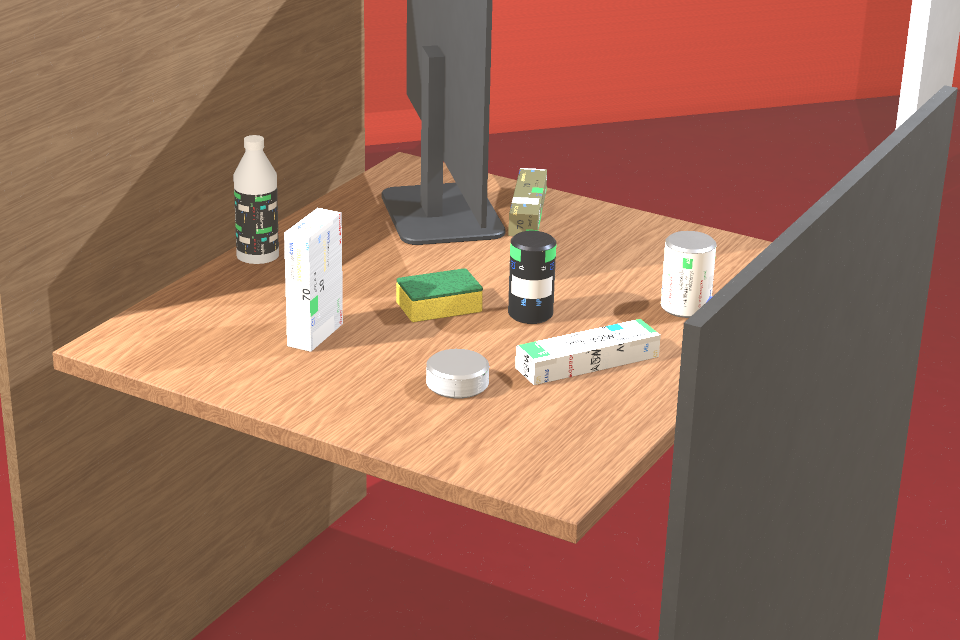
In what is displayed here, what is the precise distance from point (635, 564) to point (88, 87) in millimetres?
1421

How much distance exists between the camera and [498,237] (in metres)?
2.977

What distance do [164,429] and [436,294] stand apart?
1.937 ft

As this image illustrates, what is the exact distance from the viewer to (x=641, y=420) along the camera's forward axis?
2.472 metres

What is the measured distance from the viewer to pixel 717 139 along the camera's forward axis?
17.874 ft

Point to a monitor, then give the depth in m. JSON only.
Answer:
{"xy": [448, 124], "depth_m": 2.929}

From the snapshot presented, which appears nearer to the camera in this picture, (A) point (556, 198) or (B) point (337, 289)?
(B) point (337, 289)

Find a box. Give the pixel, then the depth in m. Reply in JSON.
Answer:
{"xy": [313, 279], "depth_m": 2.583}

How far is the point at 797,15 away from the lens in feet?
18.333

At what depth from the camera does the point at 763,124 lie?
556.6cm

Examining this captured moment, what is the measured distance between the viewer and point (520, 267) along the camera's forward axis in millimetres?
2676

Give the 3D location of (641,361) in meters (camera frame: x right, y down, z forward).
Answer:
(0.226, 0.058, 2.620)

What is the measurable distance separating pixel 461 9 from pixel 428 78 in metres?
0.180

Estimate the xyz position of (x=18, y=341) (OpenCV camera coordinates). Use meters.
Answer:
(-0.654, 0.030, 2.659)

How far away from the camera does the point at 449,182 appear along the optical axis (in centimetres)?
318.3

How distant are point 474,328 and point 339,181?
70.2 cm

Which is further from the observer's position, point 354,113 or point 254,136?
point 354,113

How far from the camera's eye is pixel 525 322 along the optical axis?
2712 millimetres
